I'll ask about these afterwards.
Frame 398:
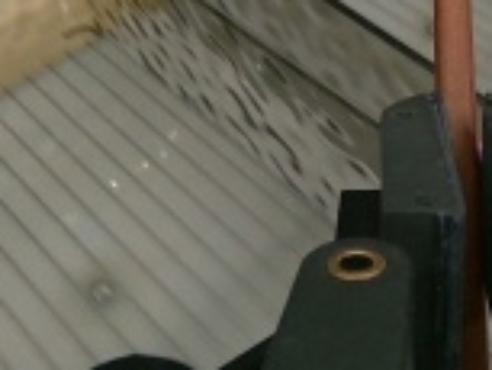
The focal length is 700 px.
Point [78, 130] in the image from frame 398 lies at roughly 0.312 meters from the camera.
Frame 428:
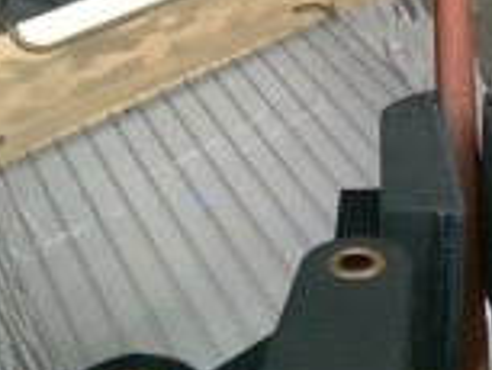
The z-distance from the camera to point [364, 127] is 0.257 meters.
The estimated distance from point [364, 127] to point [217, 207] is 0.061 meters.
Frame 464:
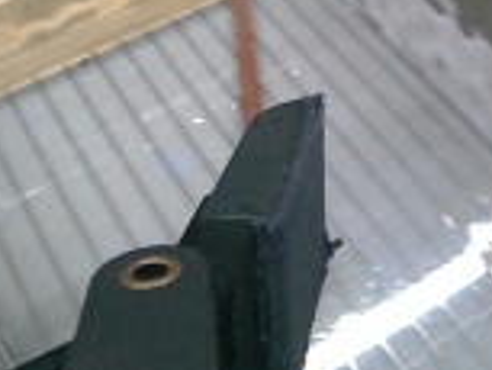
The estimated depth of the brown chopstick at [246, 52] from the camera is 0.256 meters.
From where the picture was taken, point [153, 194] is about 0.229 meters away.
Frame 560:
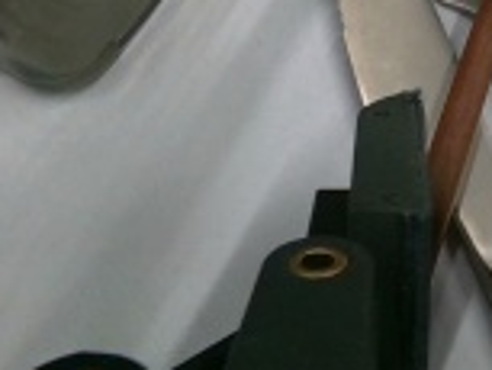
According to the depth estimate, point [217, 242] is 0.126 meters from the camera.
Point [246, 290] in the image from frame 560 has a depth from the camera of 0.122 meters.
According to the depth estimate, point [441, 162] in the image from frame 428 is 0.083 meters from the camera.
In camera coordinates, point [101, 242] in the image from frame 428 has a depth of 0.245 meters.
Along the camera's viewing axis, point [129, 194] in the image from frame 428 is 0.255 meters out.
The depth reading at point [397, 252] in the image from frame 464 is 0.206 meters.
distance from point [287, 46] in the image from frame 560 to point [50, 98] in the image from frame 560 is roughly 0.046 meters
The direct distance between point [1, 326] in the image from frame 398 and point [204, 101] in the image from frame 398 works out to 0.107 meters.
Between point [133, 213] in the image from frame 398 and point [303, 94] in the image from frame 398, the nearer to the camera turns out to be point [303, 94] in the image from frame 398.
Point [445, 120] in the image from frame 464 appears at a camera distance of 0.229 meters.
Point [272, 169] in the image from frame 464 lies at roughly 0.085 meters from the camera.
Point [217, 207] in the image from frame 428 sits 0.247 meters from the camera.
